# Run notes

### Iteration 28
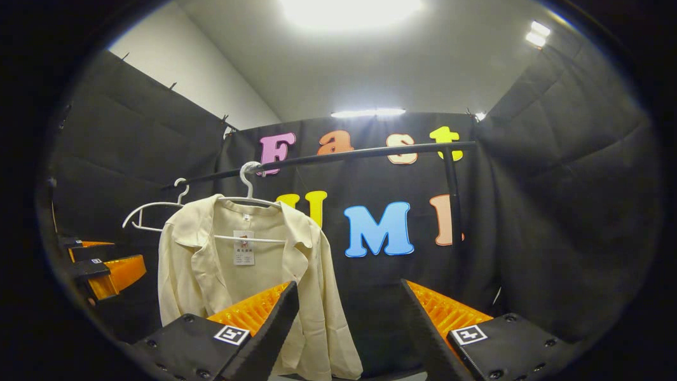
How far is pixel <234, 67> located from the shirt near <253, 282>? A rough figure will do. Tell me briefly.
Best guess: 3.0 m.
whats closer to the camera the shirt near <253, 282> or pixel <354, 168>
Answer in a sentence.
The shirt near <253, 282> is nearer.

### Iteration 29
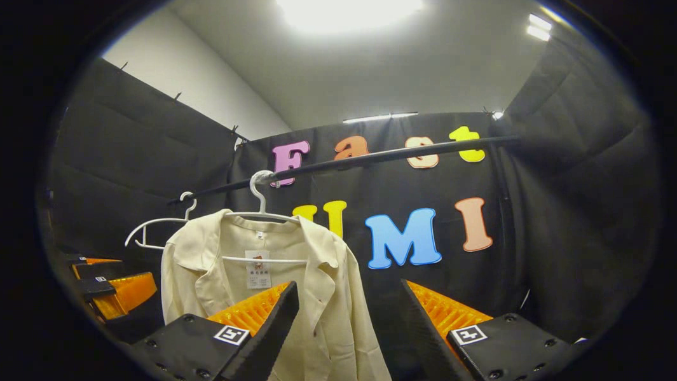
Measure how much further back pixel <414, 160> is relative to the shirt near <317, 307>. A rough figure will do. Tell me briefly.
Just about 0.7 m.

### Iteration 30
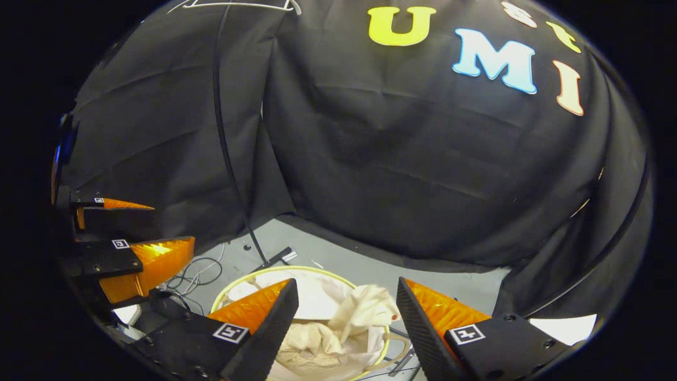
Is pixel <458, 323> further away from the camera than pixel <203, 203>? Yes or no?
no
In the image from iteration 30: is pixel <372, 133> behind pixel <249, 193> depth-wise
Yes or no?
no
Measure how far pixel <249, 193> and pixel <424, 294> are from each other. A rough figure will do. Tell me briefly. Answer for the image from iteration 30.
Around 1.1 m, point to point.
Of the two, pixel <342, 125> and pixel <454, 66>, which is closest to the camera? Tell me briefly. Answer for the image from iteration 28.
Pixel <342, 125>.
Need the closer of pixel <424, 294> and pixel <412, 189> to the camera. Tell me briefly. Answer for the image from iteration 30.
Pixel <424, 294>.
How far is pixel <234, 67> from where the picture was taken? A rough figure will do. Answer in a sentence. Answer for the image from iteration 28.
Its depth is about 2.0 m.
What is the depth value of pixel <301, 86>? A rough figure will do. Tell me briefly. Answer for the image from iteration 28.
2.5 m.
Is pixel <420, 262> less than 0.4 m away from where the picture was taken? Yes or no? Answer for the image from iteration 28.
no
